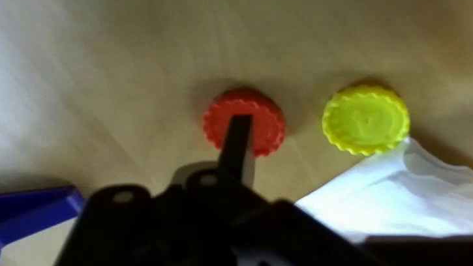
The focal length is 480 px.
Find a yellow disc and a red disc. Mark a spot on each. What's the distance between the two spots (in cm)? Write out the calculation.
Yellow disc: pixel (365, 120), depth ~ 17.9 cm
Red disc: pixel (268, 118), depth ~ 18.2 cm
Difference in the image plane ~ 3.6 cm
Depth difference = 18.2 - 17.9 = 0.3 cm
Total distance = sqrt(difference in the image plane**2 + depth difference**2) = sqrt(3.6**2 + 0.3**2) = 3.6 cm
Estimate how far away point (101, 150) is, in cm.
21.1
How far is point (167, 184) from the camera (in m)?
0.221
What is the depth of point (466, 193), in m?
0.186
